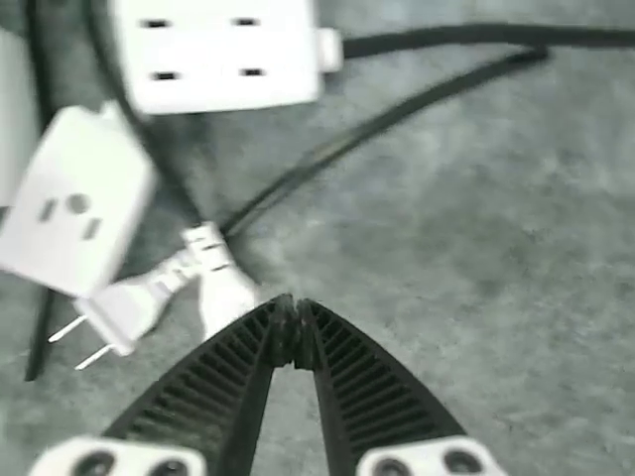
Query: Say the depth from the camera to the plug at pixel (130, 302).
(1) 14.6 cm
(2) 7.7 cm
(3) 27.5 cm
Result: 1
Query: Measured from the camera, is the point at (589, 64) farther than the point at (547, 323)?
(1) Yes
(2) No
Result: 2
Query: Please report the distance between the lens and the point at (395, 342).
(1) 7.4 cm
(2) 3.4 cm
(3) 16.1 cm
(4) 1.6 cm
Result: 3
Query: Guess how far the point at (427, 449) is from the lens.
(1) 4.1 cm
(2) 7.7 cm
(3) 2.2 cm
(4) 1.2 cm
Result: 2
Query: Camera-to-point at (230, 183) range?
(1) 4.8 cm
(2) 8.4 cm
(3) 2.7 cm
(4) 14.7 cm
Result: 4
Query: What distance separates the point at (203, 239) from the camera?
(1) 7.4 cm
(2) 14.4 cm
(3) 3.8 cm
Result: 2
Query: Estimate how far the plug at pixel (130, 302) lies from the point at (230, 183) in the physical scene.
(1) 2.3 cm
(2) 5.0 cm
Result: 2
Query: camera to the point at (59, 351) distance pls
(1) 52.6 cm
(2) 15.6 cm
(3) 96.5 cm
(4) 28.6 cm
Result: 2
